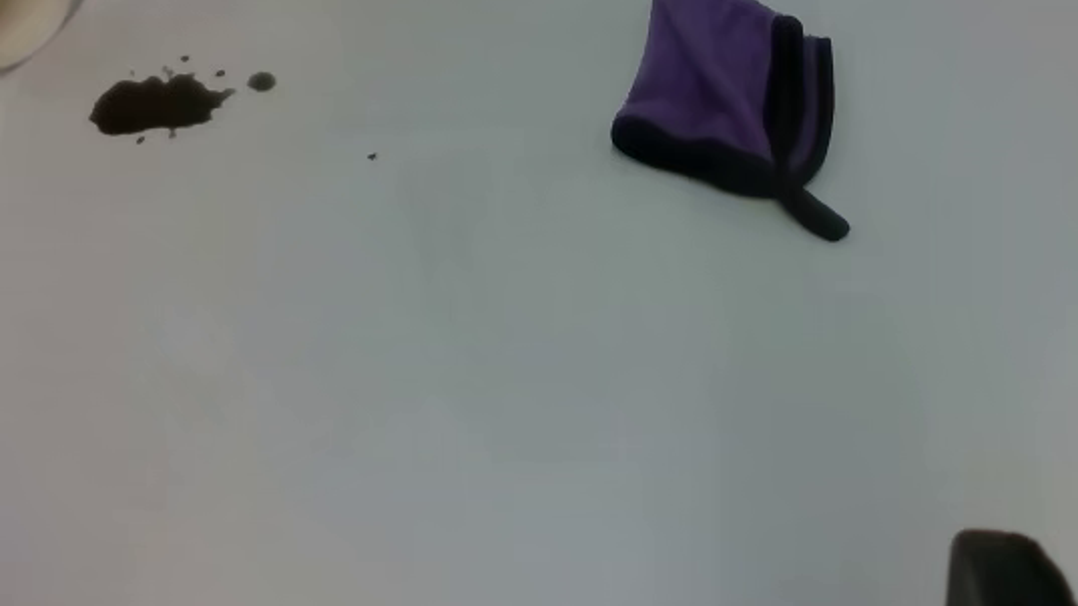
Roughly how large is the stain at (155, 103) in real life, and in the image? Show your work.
Real size ≈ 6.6 cm
Endpoints: (92, 110), (228, 96)
Apparent size = √((228 - 92)² + (110 - 96)²) = 137 px
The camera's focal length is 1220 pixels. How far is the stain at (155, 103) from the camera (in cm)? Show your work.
Depth = focal length × real size / apparent size = 1220 × 6.6 / 137 = 58.8 cm
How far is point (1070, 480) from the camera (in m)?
0.513
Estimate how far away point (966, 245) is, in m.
0.576
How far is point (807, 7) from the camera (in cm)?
65.7
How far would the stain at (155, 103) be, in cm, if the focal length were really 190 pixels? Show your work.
Depth = focal length × real size / apparent size = 190 × 6.6 / 137 = 9.2 cm
